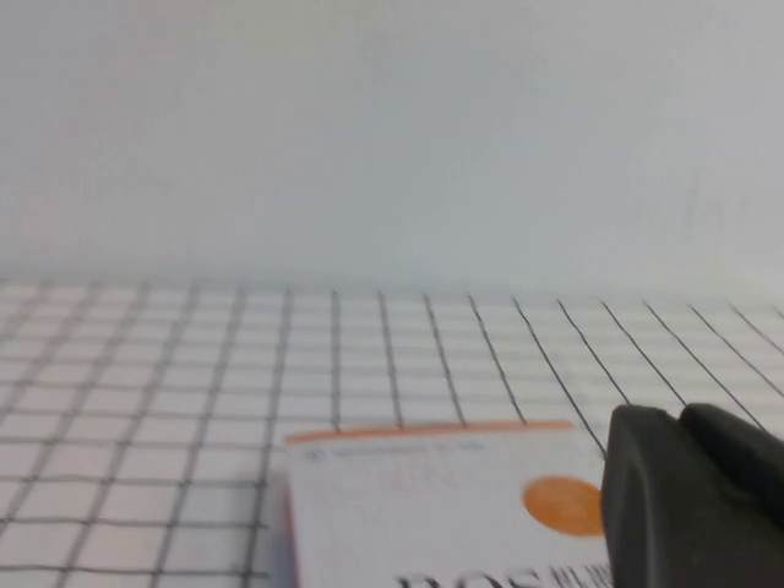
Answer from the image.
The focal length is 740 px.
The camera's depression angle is 23 deg.
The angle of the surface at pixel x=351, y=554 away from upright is 88 deg.
